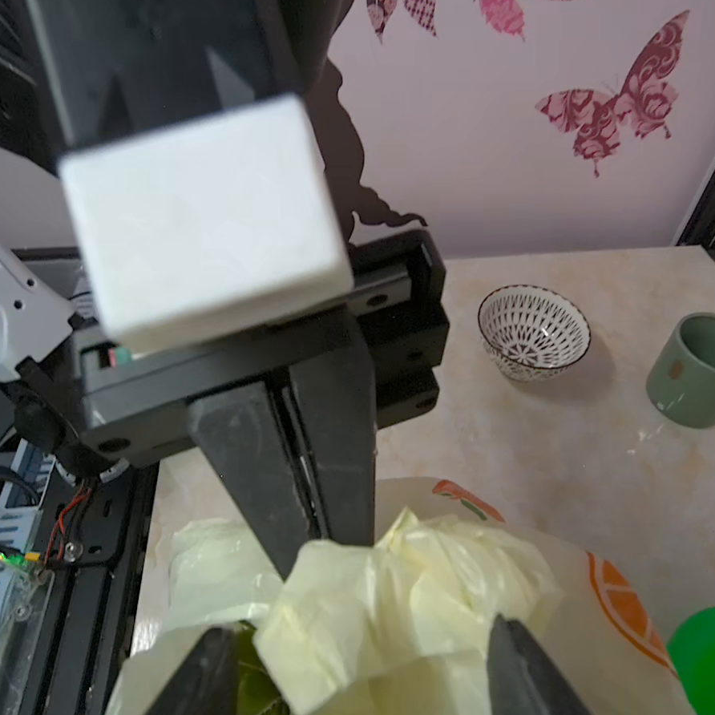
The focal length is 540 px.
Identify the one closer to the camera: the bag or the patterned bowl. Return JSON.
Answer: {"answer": "bag"}
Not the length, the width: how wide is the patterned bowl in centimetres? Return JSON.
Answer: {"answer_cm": 10.0}
